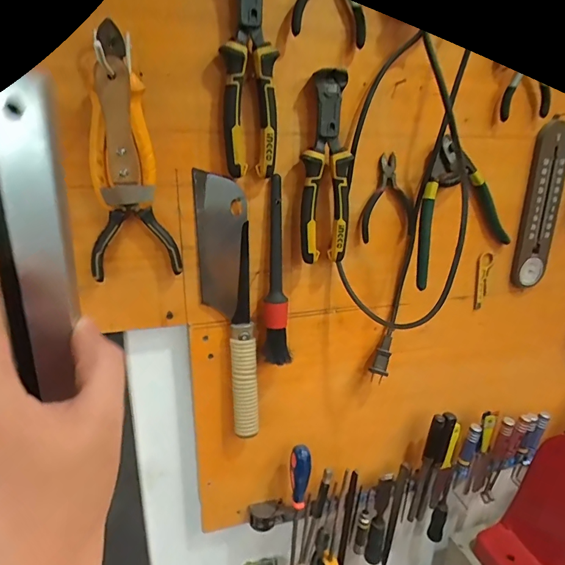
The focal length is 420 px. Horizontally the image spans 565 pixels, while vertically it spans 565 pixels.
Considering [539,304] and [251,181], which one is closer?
[251,181]

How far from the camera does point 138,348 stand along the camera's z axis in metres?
0.532

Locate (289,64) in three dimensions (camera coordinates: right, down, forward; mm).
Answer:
(8, -237, 462)

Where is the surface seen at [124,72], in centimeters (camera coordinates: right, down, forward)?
(-12.9, -17.2, 34.8)

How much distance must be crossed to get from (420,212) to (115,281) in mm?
374

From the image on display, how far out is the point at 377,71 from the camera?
0.479 metres

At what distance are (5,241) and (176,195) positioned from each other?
254mm

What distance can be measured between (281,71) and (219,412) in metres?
0.426

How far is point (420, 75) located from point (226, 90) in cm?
24.7

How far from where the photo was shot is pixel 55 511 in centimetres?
19.9

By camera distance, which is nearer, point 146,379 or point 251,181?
point 251,181

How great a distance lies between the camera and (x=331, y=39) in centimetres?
46.8

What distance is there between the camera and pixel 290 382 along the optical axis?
0.588m

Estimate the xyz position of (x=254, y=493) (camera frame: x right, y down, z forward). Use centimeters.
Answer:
(-4.2, 31.3, 63.0)

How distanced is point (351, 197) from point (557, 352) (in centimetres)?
48.5

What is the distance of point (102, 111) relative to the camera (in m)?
0.362

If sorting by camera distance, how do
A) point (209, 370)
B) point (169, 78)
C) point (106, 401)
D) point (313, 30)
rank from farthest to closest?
point (209, 370) > point (313, 30) > point (169, 78) > point (106, 401)

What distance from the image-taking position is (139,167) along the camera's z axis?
39.4 cm

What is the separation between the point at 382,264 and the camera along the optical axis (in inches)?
22.83

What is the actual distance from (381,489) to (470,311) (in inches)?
12.30

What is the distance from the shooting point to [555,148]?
53.4cm

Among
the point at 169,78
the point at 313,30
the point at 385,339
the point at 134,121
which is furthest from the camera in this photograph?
the point at 385,339

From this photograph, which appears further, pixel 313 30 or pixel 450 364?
pixel 450 364
